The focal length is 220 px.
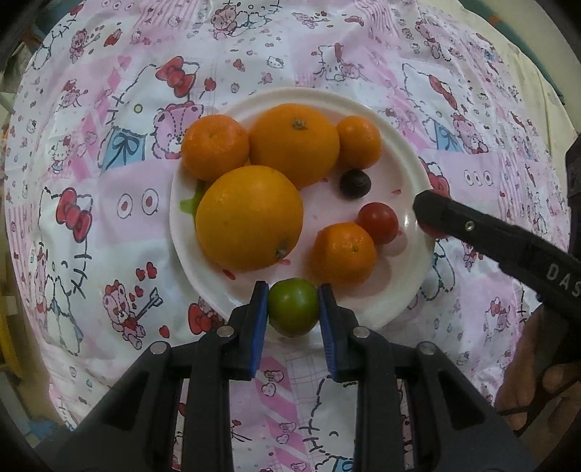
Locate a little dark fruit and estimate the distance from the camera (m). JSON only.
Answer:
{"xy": [355, 183], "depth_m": 0.167}

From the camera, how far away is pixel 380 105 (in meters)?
0.187

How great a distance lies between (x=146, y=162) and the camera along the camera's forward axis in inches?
5.37

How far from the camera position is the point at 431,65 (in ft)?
0.695

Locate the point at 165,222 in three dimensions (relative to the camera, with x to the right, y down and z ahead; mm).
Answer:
(-86, -7, 135)

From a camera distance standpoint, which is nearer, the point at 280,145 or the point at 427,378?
the point at 427,378

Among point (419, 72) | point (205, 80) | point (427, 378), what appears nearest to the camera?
point (427, 378)

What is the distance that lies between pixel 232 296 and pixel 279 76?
0.184 meters

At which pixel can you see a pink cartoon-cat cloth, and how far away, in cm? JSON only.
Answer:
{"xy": [109, 203], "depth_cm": 12.7}

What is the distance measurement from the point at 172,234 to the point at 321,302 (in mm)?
96

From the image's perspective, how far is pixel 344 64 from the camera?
189 mm

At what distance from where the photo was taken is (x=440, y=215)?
10.3 cm

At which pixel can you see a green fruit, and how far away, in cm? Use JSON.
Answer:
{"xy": [293, 307], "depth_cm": 10.6}

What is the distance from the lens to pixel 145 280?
128mm

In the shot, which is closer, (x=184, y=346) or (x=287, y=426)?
(x=184, y=346)

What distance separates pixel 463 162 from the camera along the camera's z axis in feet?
0.623

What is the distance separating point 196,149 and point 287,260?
96 mm

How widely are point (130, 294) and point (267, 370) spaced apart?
113 mm

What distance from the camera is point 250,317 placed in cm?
8.8

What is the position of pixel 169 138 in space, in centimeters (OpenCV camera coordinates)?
(-9.6, -7.4, 14.5)

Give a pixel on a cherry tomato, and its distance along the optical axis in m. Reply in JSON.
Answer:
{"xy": [378, 222], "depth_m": 0.149}
